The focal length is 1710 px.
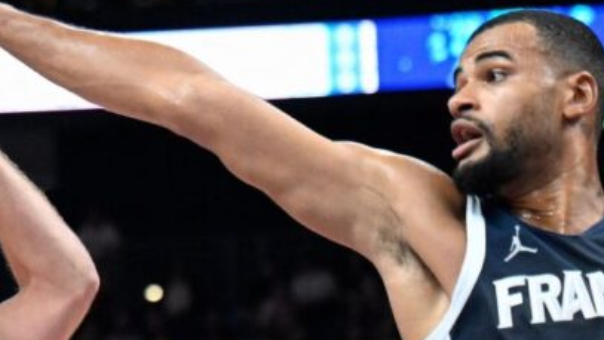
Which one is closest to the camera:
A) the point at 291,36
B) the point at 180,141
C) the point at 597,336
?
the point at 597,336

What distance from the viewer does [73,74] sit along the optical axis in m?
3.36

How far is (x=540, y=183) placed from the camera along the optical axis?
11.1 ft

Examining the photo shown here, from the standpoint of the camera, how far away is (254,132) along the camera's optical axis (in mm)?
3233

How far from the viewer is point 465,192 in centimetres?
332

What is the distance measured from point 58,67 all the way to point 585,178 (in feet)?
3.50

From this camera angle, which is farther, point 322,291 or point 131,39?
point 322,291

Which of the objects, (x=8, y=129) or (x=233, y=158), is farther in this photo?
(x=8, y=129)

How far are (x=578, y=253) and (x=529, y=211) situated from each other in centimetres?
17

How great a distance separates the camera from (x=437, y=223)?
323 centimetres

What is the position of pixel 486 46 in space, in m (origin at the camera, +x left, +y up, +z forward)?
(-0.36, 0.24, 3.39)

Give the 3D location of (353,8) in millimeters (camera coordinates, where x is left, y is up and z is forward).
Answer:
(-410, 1279, 13544)

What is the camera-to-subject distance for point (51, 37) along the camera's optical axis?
134 inches

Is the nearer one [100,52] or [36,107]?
[100,52]

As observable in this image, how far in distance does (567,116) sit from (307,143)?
21.3 inches

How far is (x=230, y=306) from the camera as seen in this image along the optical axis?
48.7 feet

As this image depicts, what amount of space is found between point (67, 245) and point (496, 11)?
948cm

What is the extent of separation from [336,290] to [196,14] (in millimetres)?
2716

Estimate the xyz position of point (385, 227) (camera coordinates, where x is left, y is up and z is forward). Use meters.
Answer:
(-0.16, -0.11, 3.26)

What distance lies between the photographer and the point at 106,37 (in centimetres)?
342

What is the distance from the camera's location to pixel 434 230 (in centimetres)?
322

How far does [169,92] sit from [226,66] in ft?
33.6

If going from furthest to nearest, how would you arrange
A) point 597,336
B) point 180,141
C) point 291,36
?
point 180,141
point 291,36
point 597,336
